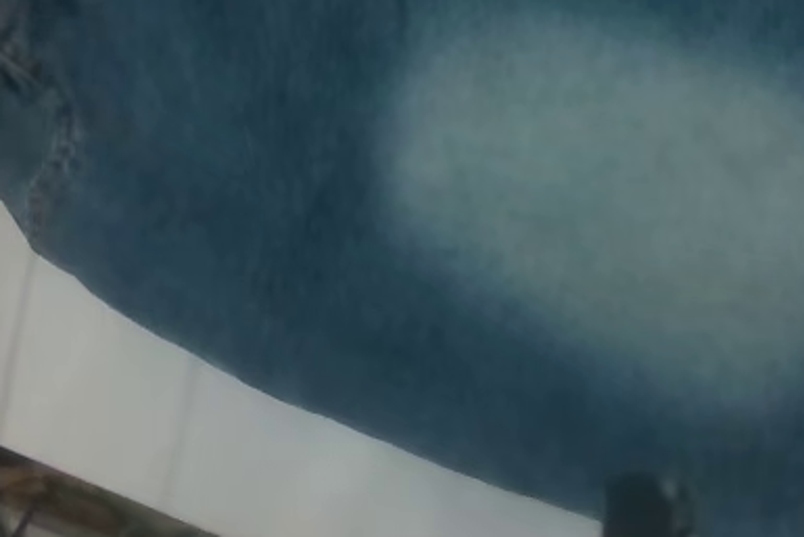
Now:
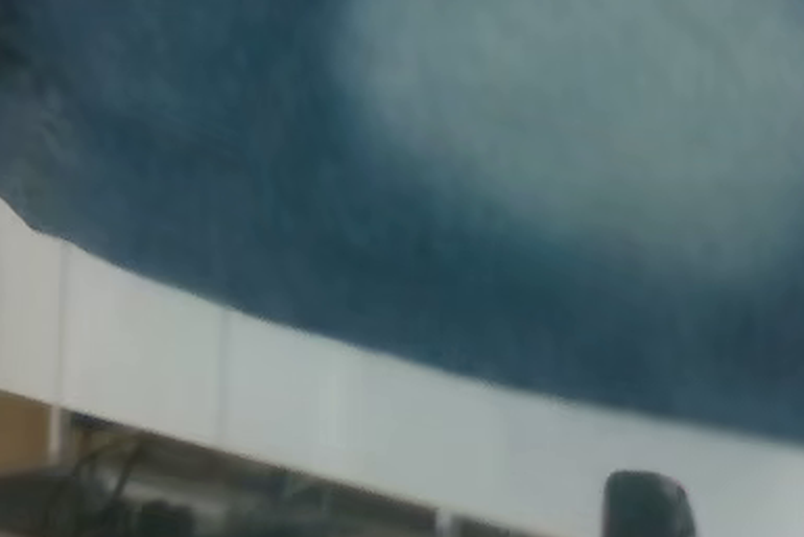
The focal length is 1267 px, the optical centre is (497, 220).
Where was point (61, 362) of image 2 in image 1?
[13, 404]
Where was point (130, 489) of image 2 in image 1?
[30, 533]
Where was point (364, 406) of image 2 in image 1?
[319, 489]
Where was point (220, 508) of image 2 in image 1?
out of view
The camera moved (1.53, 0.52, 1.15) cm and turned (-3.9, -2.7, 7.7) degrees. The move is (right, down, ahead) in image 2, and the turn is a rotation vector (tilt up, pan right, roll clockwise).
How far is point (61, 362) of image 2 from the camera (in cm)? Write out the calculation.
Match in image 1: (13, 404)
Lens distortion: small
Corrected for the turn = (13, 404) rotated by (3.9, 2.7, -7.7) degrees = (107, 372)
Disparity in x = 107 - 61 = 46 px
Pixels from centre = 107 - 497 = -390 px
Depth = (focal length * move right - pixels from centre * move ahead) / disparity = (1267 * 1.53 - (-390) * 1.15) / 46 = (1938.51 - (-448.5)) / 46 = 2387.01 / 46 = 51.9 cm
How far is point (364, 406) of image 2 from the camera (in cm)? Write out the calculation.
Match in image 1: (319, 489)
Lens distortion: small
Corrected for the turn = (319, 489) rotated by (3.9, 2.7, -7.7) degrees = (412, 416)
Disparity in x = 412 - 364 = 48 px
Pixels from centre = 412 - 497 = -85 px
Depth = (focal length * move right - pixels from centre * move ahead) / disparity = (1267 * 1.53 - (-85) * 1.15) / 48 = (1938.51 - (-97.75)) / 48 = 2036.26 / 48 = 42.4 cm
